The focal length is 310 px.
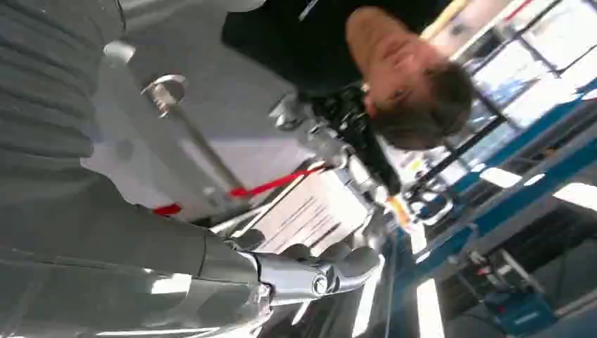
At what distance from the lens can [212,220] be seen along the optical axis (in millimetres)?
1184

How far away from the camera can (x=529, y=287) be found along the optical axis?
2105 millimetres

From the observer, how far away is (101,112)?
4.586ft

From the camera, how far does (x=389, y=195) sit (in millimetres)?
2029

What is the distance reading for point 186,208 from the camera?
1.27 meters

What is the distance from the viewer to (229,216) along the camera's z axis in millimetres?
1252
